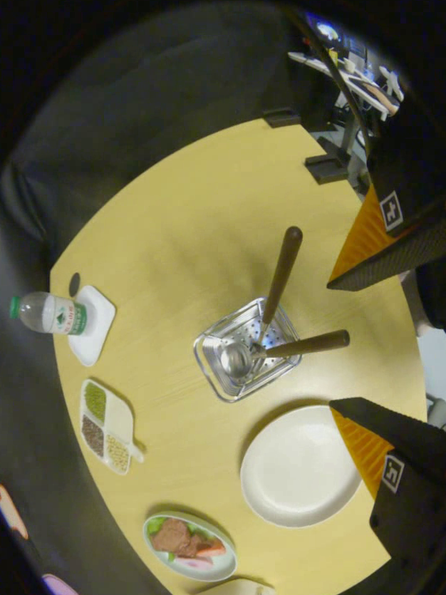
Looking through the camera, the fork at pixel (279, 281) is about 16.3 cm away.
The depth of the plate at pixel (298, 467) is 23.6 cm.
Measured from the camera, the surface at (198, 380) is 30.9 cm away.
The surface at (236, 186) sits 34.6 cm from the camera.
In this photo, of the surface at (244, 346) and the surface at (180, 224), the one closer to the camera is the surface at (244, 346).
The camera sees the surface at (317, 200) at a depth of 30.5 cm.
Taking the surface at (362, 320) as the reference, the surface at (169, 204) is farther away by 12.5 cm.
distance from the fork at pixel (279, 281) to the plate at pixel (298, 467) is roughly 25.5 cm
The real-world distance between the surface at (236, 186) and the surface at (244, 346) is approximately 24.9 cm.
